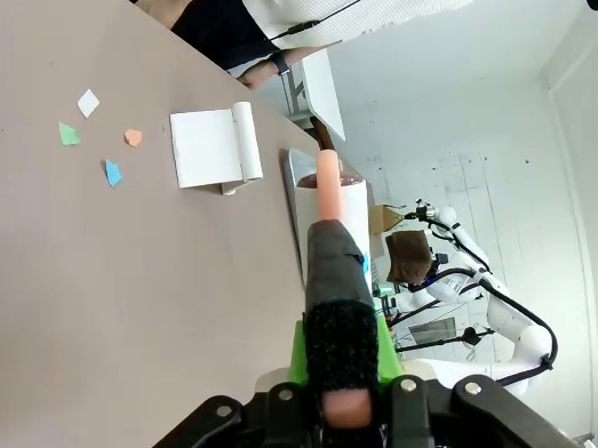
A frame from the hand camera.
Is the distance from the camera to the scraps at <70, 135> smaller than the distance from the camera to the spot at pixel <48, 416>? (Y/N) N.
For this image, determine the depth of the spot at pixel <63, 364>. Answer in cm. No need to be exact. 29 cm.
closest to cam between the spot at pixel <125, 369> and the spot at pixel <584, 46>? The spot at pixel <125, 369>.
